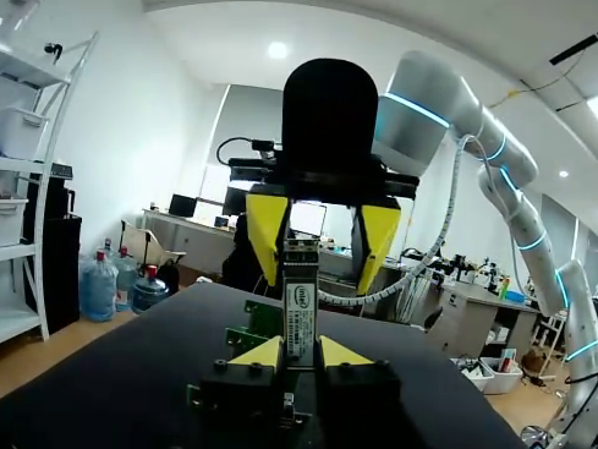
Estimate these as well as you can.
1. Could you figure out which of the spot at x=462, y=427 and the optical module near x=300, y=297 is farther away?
the spot at x=462, y=427
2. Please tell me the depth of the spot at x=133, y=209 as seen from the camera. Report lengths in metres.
2.323m
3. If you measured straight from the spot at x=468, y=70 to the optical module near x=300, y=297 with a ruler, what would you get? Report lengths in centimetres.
236.9cm
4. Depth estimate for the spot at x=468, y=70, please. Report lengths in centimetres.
149.1cm
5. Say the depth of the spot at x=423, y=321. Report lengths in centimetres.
207.5cm
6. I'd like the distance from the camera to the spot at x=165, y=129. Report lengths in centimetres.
252.3cm
